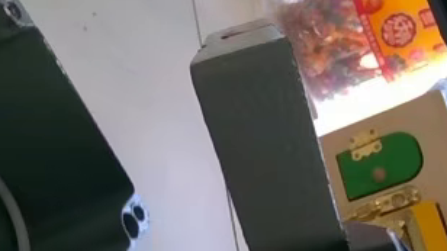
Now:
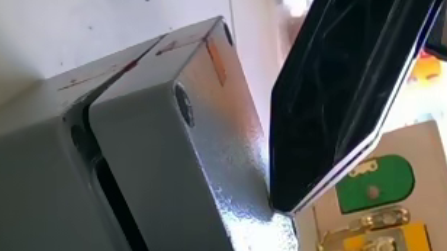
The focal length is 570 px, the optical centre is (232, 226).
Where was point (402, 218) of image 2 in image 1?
[412, 198]
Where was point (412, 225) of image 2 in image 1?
[423, 204]
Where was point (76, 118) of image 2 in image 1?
moved
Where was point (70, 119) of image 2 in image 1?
moved
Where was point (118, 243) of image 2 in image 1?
moved
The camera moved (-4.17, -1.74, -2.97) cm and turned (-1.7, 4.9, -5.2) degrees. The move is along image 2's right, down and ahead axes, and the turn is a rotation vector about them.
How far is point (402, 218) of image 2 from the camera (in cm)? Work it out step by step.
Same point in image 1: (412, 198)
Lens distortion: small
Without the rotation = (412, 198) rotated by (1.7, -4.9, 5.2) degrees = (362, 196)
Disparity in x = 362 - 402 = -40 px
Pixels from centre = 362 - 232 = 130 px
Depth = (focal length × move right - pixels from centre × move ahead) / disparity = (570 × (-4.17) - 130 × (-2.97)) / (-40) = (-2376.9 - (-386.1)) / (-40) = -1990.8 / (-40) = 49.8 cm
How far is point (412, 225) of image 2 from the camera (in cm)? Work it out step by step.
Same point in image 1: (423, 204)
Lens distortion: small
Without the rotation = (423, 204) rotated by (1.7, -4.9, 5.2) degrees = (372, 203)
Disparity in x = 372 - 412 = -40 px
Pixels from centre = 372 - 232 = 140 px
Depth = (focal length × move right - pixels from centre × move ahead) / disparity = (570 × (-4.17) - 140 × (-2.97)) / (-40) = (-2376.9 - (-415.8)) / (-40) = -1961.1 / (-40) = 49.0 cm
